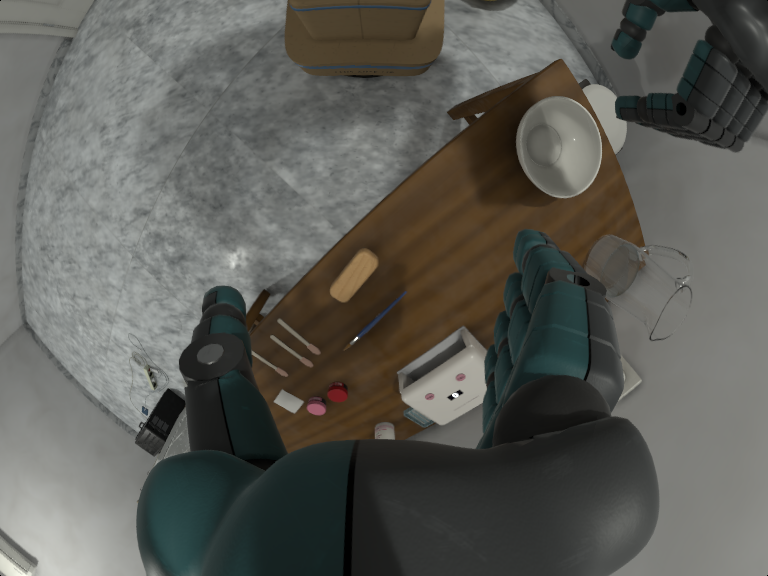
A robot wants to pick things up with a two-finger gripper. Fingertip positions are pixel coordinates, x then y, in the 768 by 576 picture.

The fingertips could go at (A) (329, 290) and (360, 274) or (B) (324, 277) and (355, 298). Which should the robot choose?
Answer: B

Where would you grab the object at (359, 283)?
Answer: [[339, 261], [368, 281]]

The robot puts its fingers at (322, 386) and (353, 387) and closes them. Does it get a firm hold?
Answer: Yes

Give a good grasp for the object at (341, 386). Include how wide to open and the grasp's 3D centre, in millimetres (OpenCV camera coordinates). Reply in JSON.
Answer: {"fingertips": [[323, 386], [352, 390]], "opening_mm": 63, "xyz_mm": [-100, 219, 596]}

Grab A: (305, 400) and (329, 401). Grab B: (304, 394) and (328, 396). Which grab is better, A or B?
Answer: A

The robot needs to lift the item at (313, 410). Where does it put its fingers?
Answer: [[304, 399], [330, 405]]

